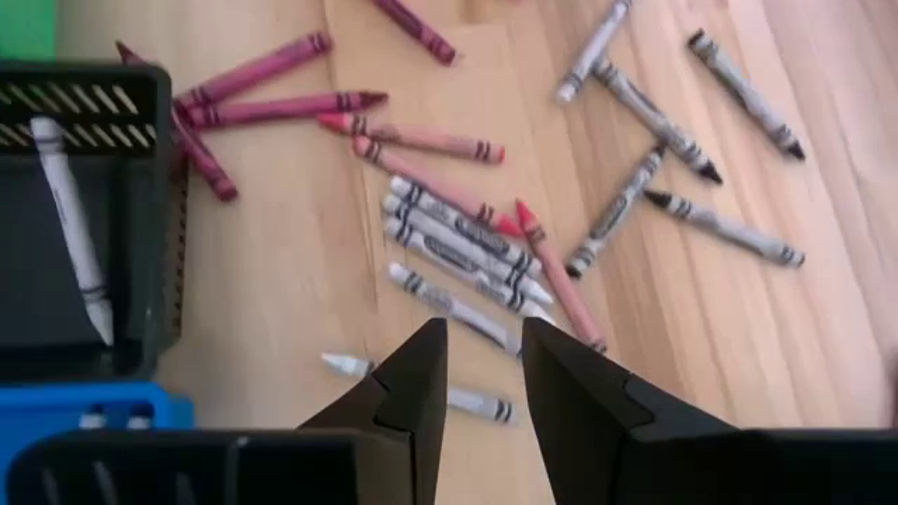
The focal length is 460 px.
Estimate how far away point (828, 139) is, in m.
0.257
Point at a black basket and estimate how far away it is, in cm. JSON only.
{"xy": [107, 100], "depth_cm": 17.0}
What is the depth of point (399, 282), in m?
0.208
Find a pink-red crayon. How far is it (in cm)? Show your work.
Position in the image: (354, 125)
Edge pixels: (318, 117), (504, 155)
Size in pixels = sqrt((504 - 318)**2 + (155 - 117)**2) = 190 px
Real size ~ 9.1 cm
Distance = focal length * real size / size in pixels = 460 * 9.1 / 190 = 22.0 cm
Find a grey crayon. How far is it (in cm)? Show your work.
Position in the image: (696, 215)
Edge pixels: (644, 192), (803, 262)
Size in pixels = sqrt((803 - 644)**2 + (262 - 192)**2) = 174 px
Real size ~ 9.2 cm
Distance = focal length * real size / size in pixels = 460 * 9.2 / 174 = 24.3 cm
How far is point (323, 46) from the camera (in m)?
0.223
